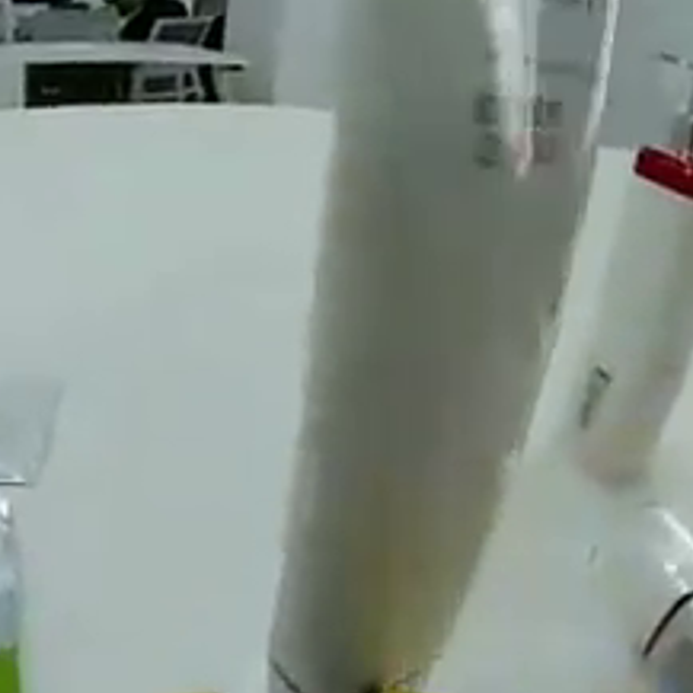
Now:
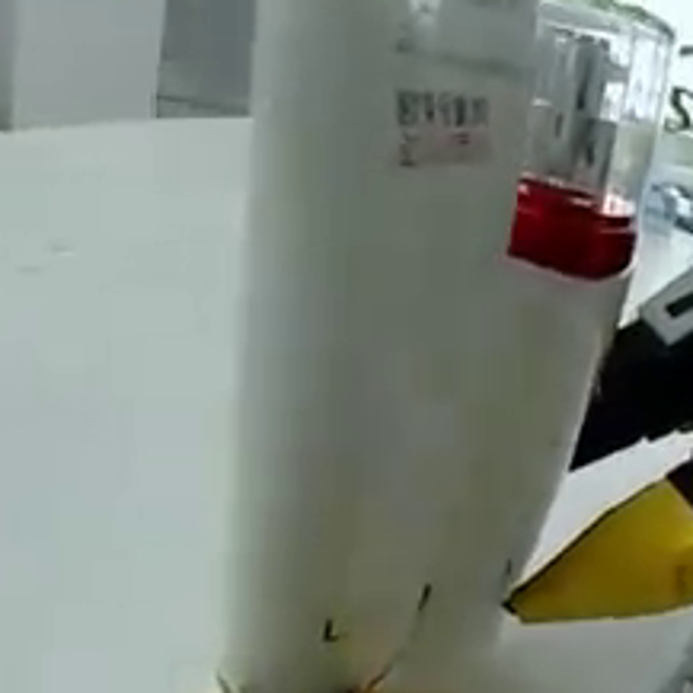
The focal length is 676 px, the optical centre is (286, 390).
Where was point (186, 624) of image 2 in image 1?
hidden
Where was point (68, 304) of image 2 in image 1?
hidden
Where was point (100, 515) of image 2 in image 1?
hidden
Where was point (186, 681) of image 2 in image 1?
hidden
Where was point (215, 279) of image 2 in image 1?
hidden
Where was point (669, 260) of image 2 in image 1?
out of view
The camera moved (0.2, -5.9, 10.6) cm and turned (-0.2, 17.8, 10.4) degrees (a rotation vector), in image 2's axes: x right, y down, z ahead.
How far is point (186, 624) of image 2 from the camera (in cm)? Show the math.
Match in image 1: hidden, so can't triangulate
Depth by eye ≈ 17.9 cm
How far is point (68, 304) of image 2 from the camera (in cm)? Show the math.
Match in image 1: hidden, so can't triangulate
Depth by eye ≈ 35.7 cm
